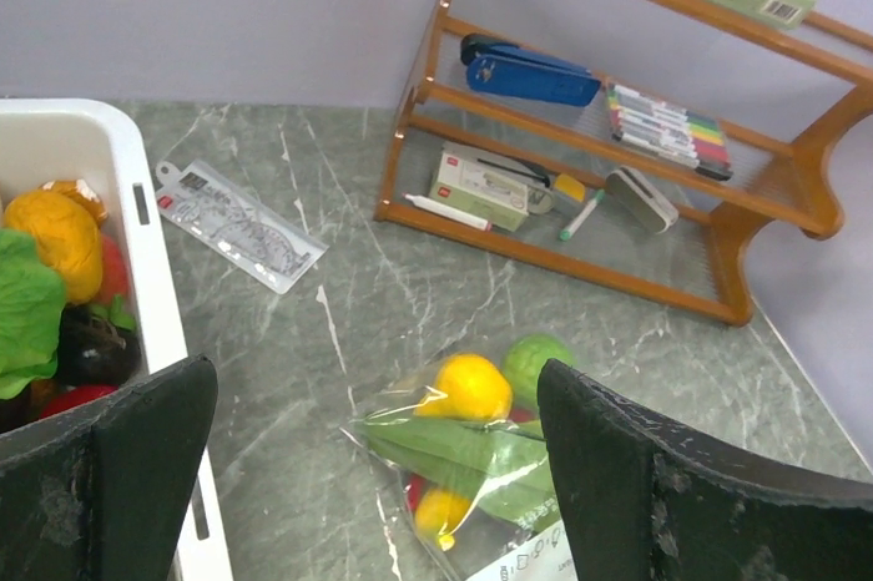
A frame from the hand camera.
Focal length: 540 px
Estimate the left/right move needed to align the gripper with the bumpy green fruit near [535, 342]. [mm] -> 133 mm to the right
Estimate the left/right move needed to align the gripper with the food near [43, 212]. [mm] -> 238 mm to the left
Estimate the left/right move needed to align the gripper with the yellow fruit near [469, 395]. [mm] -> 65 mm to the right
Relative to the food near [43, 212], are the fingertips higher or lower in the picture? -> lower
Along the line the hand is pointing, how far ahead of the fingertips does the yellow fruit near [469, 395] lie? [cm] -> 14.1 cm
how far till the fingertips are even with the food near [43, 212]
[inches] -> 7.7 in
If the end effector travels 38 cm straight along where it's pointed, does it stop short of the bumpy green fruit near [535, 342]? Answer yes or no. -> no
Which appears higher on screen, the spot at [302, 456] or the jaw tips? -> the jaw tips
